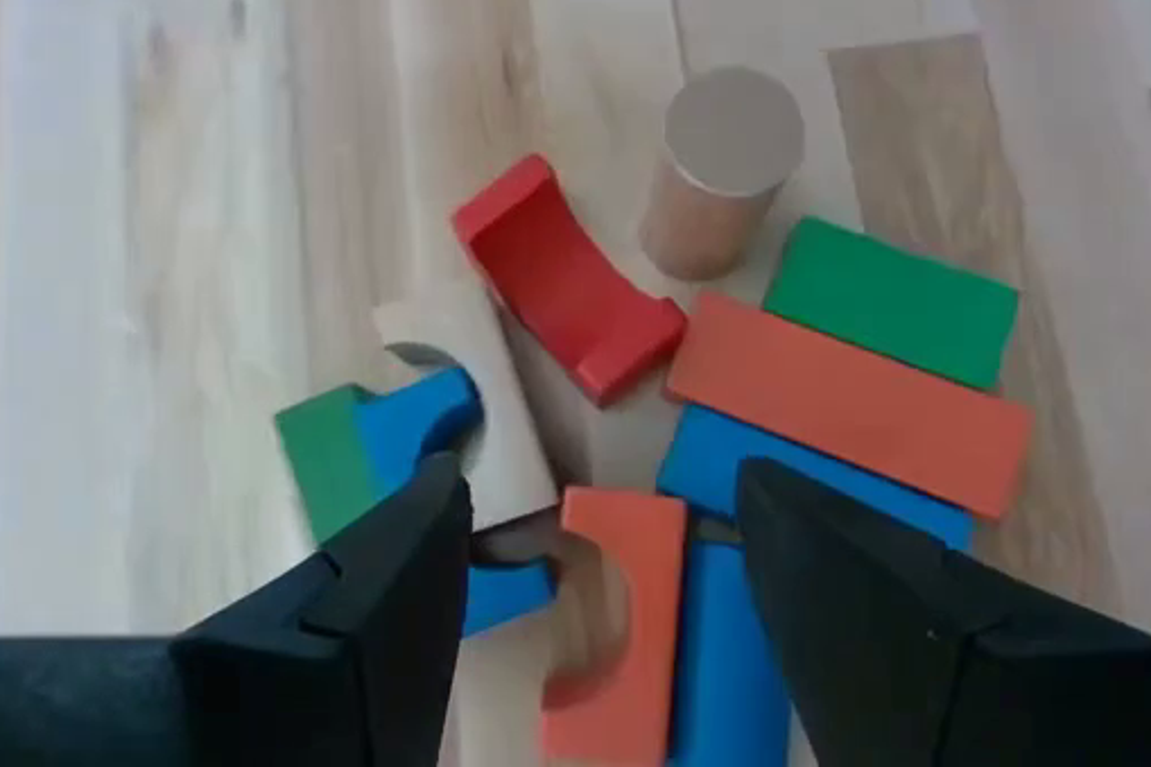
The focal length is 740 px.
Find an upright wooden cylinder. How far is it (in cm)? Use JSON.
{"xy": [731, 161], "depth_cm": 15.4}
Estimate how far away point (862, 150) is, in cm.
21.6
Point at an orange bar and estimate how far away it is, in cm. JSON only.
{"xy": [846, 406], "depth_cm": 18.8}
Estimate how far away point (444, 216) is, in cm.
21.9
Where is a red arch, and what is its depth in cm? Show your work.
Location: (564, 292)
Opposite edges: (484, 188), (651, 372)
Apparent size = √((651 − 484)² + (372 − 188)²) = 248 px
True size ≈ 6.5 cm
Depth = focal length × true size ÷ apparent size = 740 × 6.5 ÷ 248 = 19.4 cm
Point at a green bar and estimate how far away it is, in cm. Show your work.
Location: (892, 304)
Opposite edges: (782, 263), (1008, 342)
Apparent size = √((1008 − 782)² + (342 − 263)²) = 239 px
True size ≈ 6.1 cm
Depth = focal length × true size ÷ apparent size = 740 × 6.1 ÷ 239 = 18.9 cm
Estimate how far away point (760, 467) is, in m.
0.102
